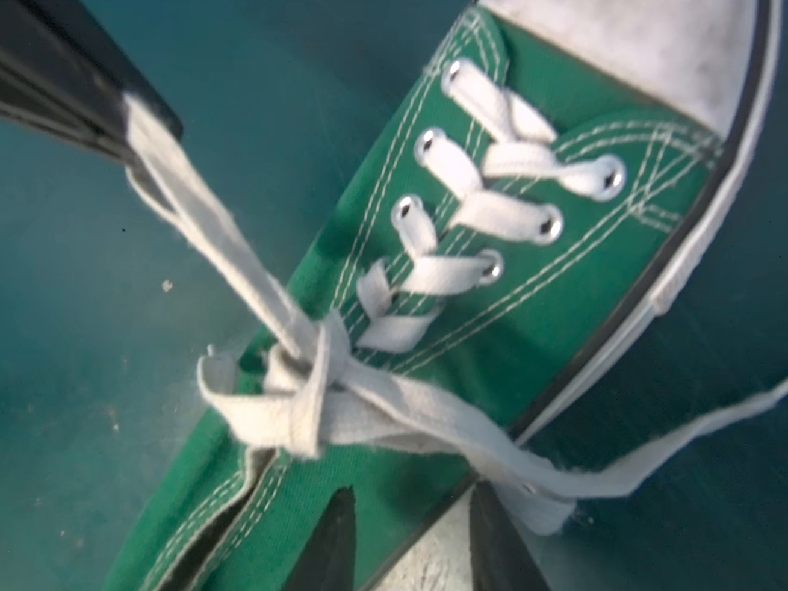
Q1. How far ahead of your fingertips is the green sneaker, counting only the way the gripper faces?
[A] 59 mm [B] 32 mm [C] 193 mm [D] 106 mm
A1. B

Q2. right shift needed to reach the green sneaker?
[A] No [B] Yes
A2. B

Q3. wrist camera vertical offset from the gripper axis to the green sneaker
[A] up: 59 mm [B] down: 59 mm
A3. A

